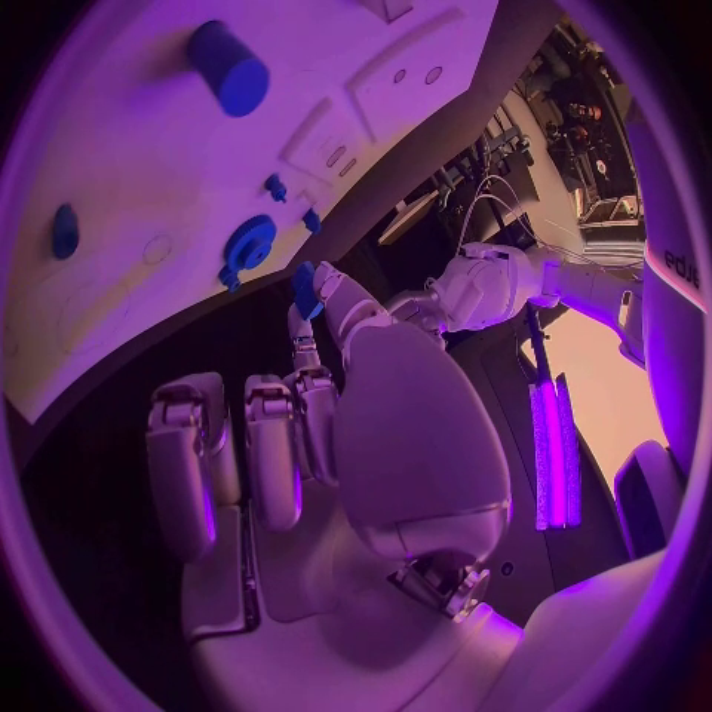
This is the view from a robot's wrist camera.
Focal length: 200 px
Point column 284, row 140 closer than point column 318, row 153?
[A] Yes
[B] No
A
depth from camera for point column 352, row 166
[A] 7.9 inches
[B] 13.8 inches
A
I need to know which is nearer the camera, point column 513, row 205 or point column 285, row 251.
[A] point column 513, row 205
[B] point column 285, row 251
B
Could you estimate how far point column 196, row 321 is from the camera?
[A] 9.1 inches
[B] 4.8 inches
A
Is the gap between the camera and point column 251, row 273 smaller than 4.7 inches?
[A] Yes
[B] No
B
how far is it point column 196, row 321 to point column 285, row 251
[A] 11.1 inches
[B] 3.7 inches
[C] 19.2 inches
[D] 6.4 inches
D
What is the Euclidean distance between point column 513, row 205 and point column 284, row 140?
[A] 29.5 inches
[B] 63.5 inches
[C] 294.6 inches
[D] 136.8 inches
B
